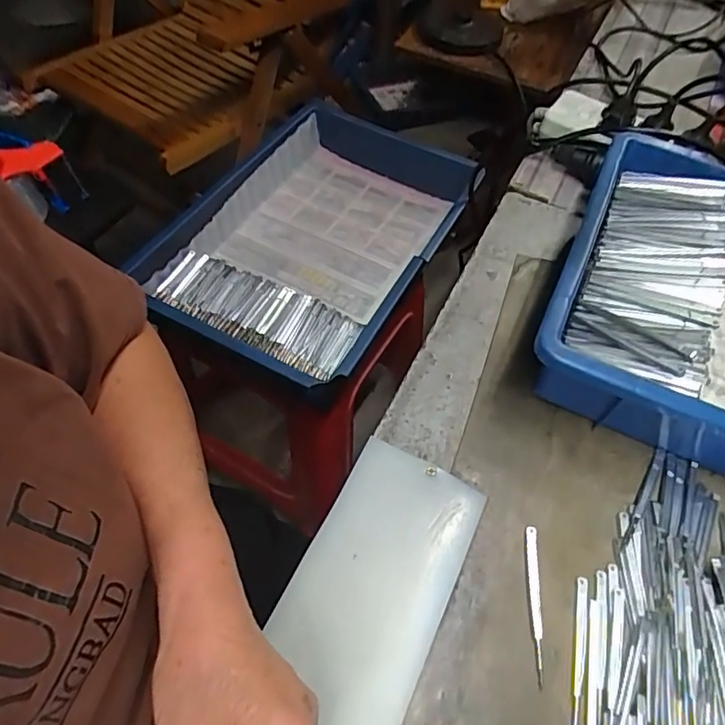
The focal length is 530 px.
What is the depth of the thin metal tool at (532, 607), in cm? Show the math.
Opposite edges: (529, 526), (539, 689)
Real size parallel to the image plane ≈ 10.4 cm
Apparent size = sqrt((539 - 529)^2 + (689 - 526)^2) = 163 px
Depth = focal length * real size / apparent size = 530 * 10.4 / 163 = 33.8 cm
